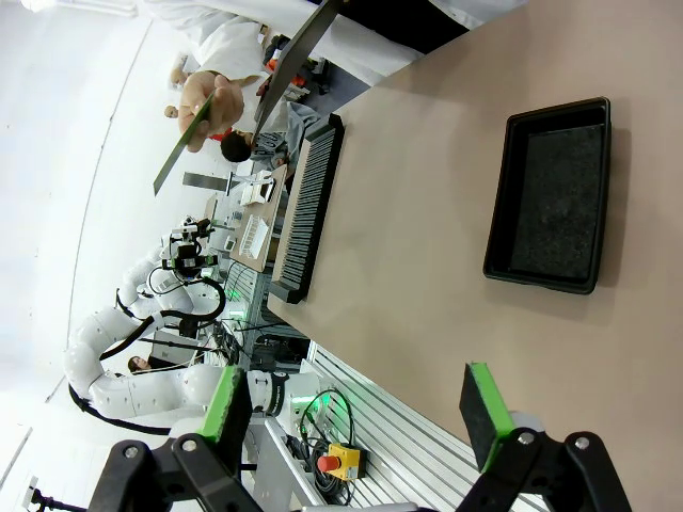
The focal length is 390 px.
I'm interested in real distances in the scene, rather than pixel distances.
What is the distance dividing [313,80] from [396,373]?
14.150 ft

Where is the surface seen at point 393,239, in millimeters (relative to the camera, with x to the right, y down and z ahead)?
(82, -42, 632)

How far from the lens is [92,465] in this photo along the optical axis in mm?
2838

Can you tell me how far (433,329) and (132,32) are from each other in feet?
19.85

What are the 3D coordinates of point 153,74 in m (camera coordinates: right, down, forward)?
(-2.750, -2.750, 4.569)

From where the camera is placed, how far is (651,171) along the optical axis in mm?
257

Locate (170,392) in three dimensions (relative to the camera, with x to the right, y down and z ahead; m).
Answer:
(-0.447, 0.327, 0.881)

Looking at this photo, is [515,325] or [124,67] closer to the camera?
[515,325]

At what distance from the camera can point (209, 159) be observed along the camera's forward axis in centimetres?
522.5

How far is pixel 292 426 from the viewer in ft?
3.36

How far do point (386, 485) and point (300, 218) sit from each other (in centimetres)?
69.2

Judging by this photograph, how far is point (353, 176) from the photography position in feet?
2.68

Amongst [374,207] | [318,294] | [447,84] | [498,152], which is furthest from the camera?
[318,294]

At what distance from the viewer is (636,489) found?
0.677 ft

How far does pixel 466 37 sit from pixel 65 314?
588.7 cm

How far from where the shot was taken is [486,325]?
415mm

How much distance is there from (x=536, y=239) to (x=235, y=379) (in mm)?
328

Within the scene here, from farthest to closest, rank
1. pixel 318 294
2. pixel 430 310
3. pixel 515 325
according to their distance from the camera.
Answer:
pixel 318 294
pixel 430 310
pixel 515 325

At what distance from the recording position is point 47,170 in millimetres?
4041

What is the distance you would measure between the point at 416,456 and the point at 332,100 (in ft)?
12.66

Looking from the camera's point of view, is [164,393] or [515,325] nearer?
[515,325]

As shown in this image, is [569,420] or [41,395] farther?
[41,395]

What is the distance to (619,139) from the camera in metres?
0.29
